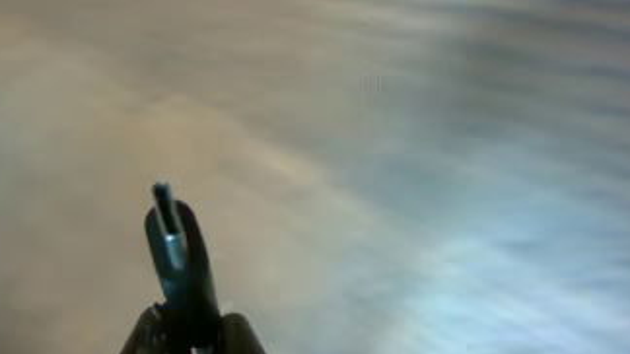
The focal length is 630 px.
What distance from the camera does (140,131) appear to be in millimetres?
235

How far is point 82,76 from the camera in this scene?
0.240m

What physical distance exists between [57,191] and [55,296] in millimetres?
71

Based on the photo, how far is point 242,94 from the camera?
0.664 ft

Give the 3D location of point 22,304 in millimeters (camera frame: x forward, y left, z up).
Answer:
(347, 167, -74)

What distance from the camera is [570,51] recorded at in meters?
0.150

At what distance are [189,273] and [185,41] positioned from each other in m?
0.132

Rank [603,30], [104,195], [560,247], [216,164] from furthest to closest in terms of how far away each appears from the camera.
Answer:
[104,195] → [216,164] → [560,247] → [603,30]

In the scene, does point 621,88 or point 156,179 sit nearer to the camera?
point 621,88

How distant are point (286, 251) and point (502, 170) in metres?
0.081

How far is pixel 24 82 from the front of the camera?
26.2 cm

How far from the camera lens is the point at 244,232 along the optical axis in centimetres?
22.8

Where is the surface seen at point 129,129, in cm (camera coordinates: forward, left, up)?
(23.8, 7.2, 1.8)

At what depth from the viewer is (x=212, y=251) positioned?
0.791 ft

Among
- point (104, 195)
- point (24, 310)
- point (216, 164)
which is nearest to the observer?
point (216, 164)

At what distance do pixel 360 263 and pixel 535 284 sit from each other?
0.168 feet

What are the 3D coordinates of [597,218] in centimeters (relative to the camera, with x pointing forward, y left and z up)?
(16.4, -6.6, -0.9)

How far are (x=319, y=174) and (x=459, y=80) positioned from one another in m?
0.055

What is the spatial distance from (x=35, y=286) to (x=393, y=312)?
21.3 cm

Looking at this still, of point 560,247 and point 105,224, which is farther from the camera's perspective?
point 105,224

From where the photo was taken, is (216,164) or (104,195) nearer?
(216,164)

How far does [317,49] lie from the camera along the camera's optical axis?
0.182m

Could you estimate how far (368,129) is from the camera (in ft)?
0.605
